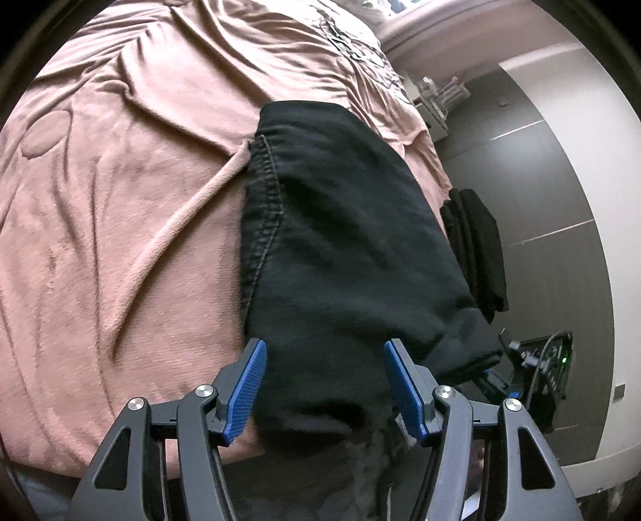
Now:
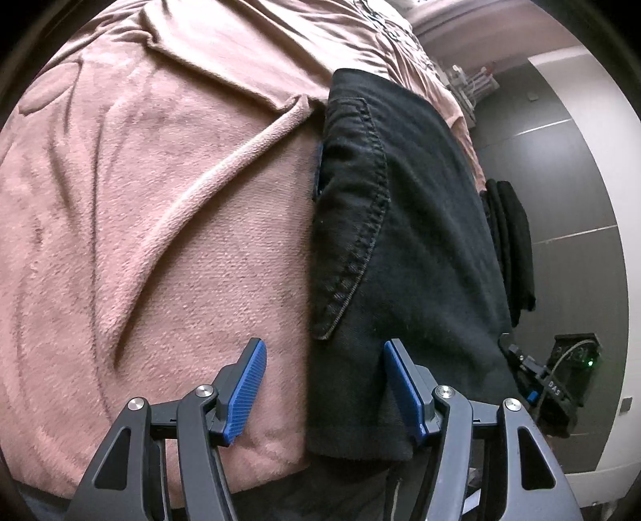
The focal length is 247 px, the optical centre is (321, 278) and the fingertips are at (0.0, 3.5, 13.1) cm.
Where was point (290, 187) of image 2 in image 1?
[240, 220]
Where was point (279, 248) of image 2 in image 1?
[232, 269]
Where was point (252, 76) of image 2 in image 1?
[211, 123]
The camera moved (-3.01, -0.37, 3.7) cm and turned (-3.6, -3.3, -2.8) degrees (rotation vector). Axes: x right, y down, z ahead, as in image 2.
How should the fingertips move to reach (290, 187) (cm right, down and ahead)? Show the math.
Match in image 1: (240, 220)
Lens distortion: too large to triangulate
Depth: about 15.0 cm
Right of the camera: about -2.0 cm
Down from the camera: about -5.8 cm
From the fingertips = (right, down, depth) - fingertips = (-2.0, -5.8, 15.0) - (0.0, 3.5, 13.1) = (-2.0, -9.3, 1.9) cm
Is that point where the fingertips would close? no
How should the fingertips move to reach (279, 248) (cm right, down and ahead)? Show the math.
Match in image 1: (232, 269)
Lens distortion: too large to triangulate
Depth: about 13.9 cm
Right of the camera = (x - centre x) * depth / focal length = (279 - 321) * 13.9 / 247 = -2.4 cm
Down from the camera = (y - centre y) * depth / focal length = (248 - 278) * 13.9 / 247 = -1.7 cm
From the fingertips = (right, down, depth) - fingertips = (-2.4, -1.7, 13.9) - (0.0, 3.5, 13.1) = (-2.4, -5.2, 0.8) cm
Is that point where the fingertips would close? no
